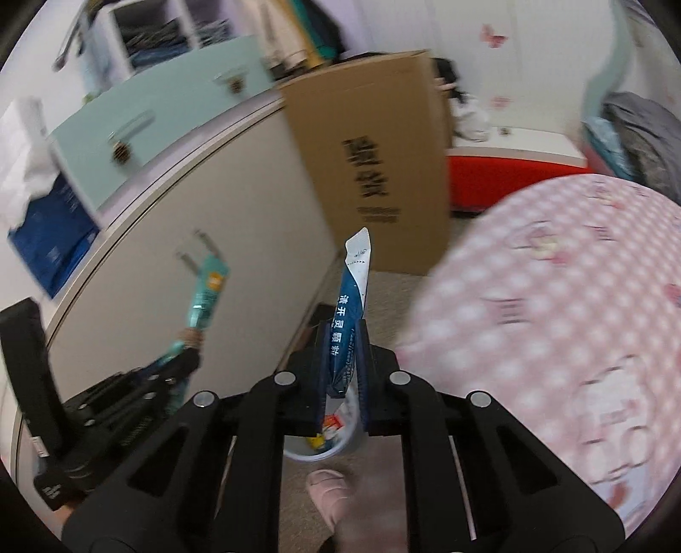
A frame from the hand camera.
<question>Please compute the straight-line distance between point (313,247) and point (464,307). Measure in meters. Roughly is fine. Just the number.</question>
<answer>0.89</answer>
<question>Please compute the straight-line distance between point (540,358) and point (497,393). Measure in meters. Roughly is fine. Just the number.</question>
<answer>0.04</answer>
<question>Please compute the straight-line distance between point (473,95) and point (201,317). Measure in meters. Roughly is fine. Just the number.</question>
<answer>1.43</answer>
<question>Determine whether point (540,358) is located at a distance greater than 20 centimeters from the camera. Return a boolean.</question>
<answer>False</answer>
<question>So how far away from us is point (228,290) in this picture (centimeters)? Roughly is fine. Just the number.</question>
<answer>67</answer>
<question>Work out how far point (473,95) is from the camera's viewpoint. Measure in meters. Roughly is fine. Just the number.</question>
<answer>1.00</answer>
